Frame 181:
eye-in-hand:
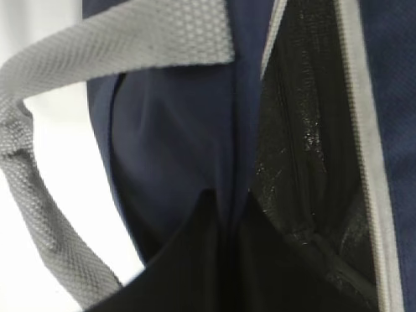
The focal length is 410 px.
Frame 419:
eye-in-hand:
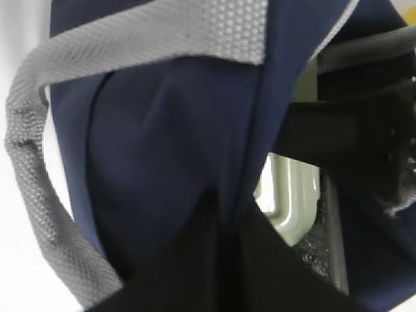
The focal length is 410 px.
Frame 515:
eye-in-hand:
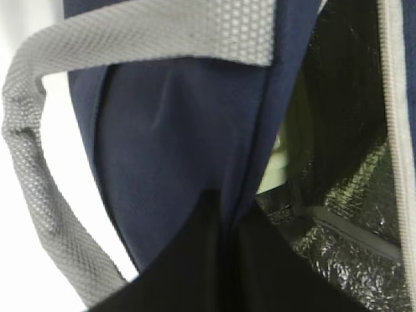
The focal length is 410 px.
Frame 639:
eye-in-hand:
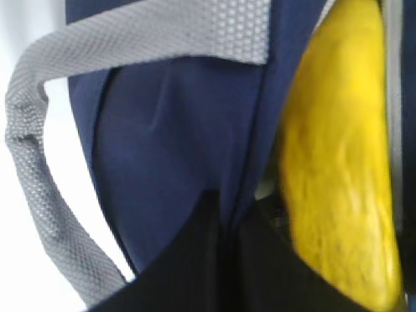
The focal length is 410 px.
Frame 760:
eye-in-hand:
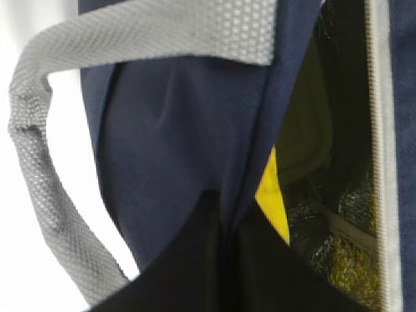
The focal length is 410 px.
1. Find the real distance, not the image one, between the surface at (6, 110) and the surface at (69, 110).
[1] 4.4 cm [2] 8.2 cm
[1] 4.4 cm
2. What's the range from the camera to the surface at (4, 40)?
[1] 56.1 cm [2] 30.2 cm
[2] 30.2 cm
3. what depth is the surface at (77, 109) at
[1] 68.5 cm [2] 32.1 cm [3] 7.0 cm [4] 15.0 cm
[2] 32.1 cm
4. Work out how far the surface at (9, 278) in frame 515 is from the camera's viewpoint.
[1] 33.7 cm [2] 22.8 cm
[1] 33.7 cm
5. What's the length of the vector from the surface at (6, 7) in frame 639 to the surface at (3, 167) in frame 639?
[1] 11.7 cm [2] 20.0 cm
[1] 11.7 cm
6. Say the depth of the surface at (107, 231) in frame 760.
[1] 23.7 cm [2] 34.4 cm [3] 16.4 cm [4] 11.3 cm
[2] 34.4 cm
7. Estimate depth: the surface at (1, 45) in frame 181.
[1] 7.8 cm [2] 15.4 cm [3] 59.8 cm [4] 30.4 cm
[4] 30.4 cm
